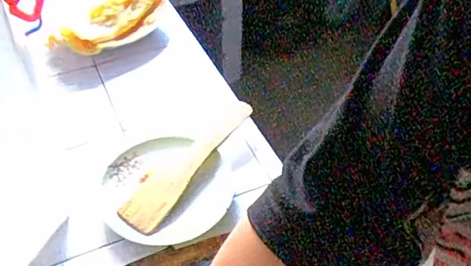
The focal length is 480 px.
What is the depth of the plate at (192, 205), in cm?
54.1
